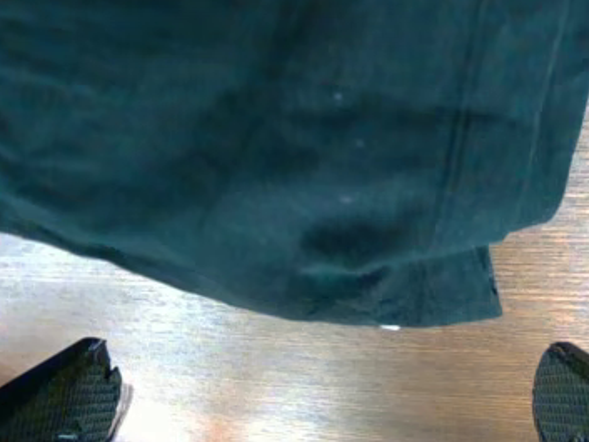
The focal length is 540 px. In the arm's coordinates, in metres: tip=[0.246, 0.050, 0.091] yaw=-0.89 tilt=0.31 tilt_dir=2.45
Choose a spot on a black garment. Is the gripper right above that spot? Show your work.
Black garment: pixel (226, 79)
Spot straight below the gripper: (414, 141)
Gap right in the image ≈ -0.070 m
Gap up in the image ≈ 0.013 m
Image right, in the arm's axes = (cos(yaw), sin(yaw)) = (cos(-0.89), sin(-0.89)) = (0.629, -0.777)
Image up, in the arm's axes = (-sin(yaw), cos(yaw)) = (0.777, 0.629)
Move = gap right * image right + gap up * image up = -0.070 * (0.629, -0.777) + 0.013 * (0.777, 0.629) = (-0.034, 0.063) m
Target = tip + move = (0.246, 0.050) + (-0.034, 0.063) = (0.212, 0.113) m
Length of the move = sqrt((-0.034)^2 + 0.063^2) = 0.072 m
Lined up (within 0.02 m)? 0.072 >= 0.02, so no
